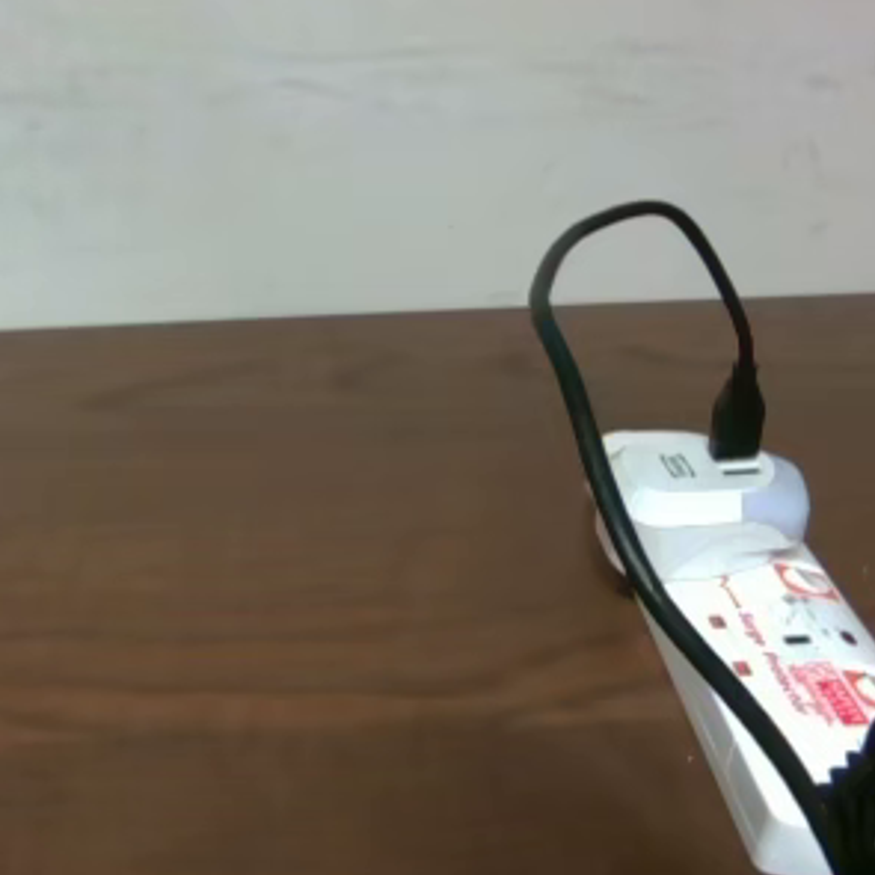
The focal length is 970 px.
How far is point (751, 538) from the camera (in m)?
0.33
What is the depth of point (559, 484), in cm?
44.0
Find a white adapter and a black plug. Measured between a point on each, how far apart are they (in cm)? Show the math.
White adapter: at (719, 514), depth ≈ 32.6 cm
Black plug: at (740, 413), depth ≈ 33.9 cm
Difference in the image plane ≈ 3.7 cm
Depth difference = 33.9 - 32.6 = 1.3 cm
Straight-line distance = √(difference in the image plane² + depth difference²) = √(3.7² + 1.3²) = 3.9 cm
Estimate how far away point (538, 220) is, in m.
0.58
